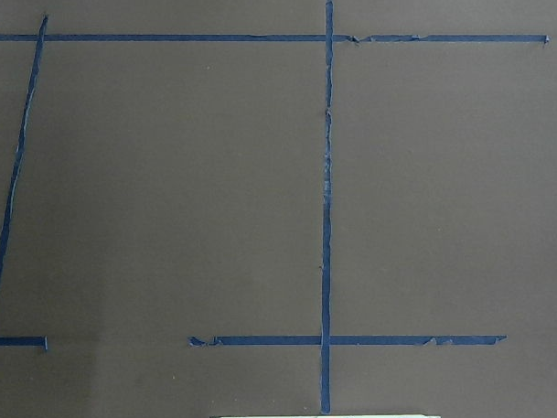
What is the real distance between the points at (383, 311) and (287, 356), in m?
0.126
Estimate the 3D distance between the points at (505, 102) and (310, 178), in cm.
28.4
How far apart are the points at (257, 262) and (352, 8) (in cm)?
38.0
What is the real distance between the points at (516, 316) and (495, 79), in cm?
31.5
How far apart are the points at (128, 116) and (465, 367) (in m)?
0.535
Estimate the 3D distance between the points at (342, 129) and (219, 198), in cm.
18.6
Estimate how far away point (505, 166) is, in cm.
83.1
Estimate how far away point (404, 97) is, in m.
0.868
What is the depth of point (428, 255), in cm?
79.3
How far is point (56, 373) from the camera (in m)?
0.739
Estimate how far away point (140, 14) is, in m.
0.908
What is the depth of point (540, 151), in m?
0.844
